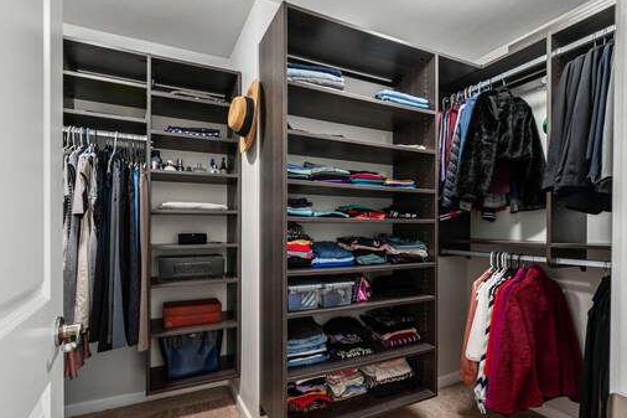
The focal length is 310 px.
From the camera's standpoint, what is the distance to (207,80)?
2273 mm

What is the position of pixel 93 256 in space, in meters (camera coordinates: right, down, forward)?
(-1.32, 0.29, 1.76)

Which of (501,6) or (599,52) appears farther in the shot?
(501,6)

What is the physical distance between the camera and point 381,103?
188 cm

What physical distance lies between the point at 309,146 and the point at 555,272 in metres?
1.82

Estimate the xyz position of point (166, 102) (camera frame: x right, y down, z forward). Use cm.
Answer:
(-101, -72, 209)

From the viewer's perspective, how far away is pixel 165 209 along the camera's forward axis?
6.54 ft

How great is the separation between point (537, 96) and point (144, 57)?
2.64 metres

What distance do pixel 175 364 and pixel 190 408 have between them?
0.35 metres

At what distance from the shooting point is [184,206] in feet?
6.63

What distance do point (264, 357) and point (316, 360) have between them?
30cm

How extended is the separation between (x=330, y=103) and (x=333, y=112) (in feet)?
0.54

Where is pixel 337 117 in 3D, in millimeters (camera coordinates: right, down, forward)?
(160, -627, 2173)

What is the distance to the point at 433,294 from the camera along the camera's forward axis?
1.97m

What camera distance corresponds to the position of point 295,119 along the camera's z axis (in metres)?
2.16

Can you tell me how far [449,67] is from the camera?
2246 mm

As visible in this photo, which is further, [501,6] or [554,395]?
[501,6]

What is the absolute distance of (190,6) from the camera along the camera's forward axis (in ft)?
6.48

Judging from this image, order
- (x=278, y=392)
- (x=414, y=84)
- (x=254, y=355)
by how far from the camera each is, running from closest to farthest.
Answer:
1. (x=278, y=392)
2. (x=254, y=355)
3. (x=414, y=84)

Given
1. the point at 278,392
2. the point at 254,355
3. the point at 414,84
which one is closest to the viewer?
the point at 278,392

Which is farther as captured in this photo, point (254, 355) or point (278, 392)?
point (254, 355)

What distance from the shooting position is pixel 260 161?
1.82m

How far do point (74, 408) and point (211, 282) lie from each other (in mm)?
1228
